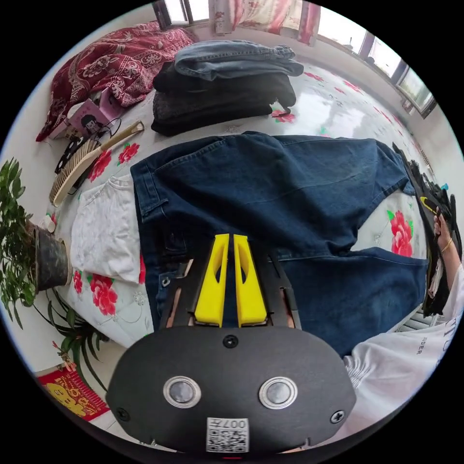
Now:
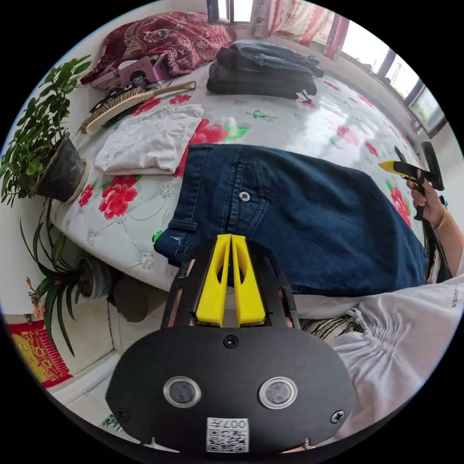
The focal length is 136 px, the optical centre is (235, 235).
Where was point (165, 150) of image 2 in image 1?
[122, 258]
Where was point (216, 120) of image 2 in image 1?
hidden
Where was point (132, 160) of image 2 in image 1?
[99, 269]
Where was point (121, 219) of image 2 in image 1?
[114, 317]
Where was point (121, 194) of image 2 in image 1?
[105, 292]
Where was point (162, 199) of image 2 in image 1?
[138, 306]
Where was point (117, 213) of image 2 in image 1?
[109, 312]
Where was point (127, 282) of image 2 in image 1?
hidden
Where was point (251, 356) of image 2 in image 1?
on the gripper
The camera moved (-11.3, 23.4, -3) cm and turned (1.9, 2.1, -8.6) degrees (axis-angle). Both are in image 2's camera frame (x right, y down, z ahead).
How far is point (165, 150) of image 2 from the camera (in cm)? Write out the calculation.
Match in image 1: (122, 258)
Lens distortion: too large to triangulate
Depth by eye ≈ 27.2 cm
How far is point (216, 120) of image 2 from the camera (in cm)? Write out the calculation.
Match in image 1: hidden, so can't triangulate
Depth by eye ≈ 32.8 cm
